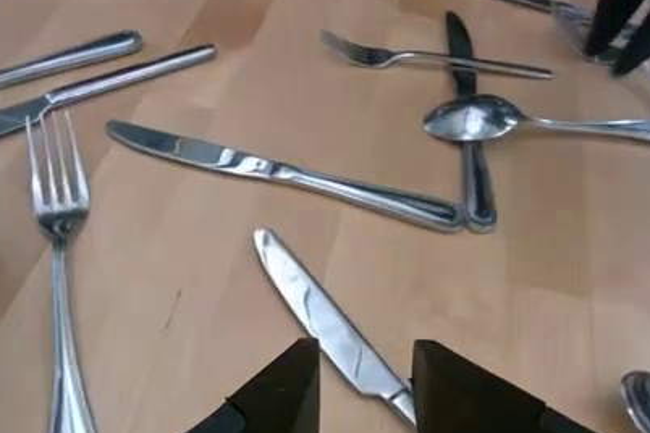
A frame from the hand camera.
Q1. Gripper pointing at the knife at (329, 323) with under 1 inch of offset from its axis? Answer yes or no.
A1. No

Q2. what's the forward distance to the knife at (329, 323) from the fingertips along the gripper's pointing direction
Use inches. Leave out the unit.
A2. 5.3

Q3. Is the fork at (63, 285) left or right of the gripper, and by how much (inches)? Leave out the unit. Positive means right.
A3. -5.0

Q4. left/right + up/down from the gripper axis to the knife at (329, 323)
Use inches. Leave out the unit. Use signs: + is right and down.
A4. 0.1, 2.1

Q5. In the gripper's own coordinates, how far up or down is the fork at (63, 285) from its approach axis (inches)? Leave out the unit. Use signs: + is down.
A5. 1.4

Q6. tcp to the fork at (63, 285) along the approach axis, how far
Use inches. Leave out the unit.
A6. 5.5

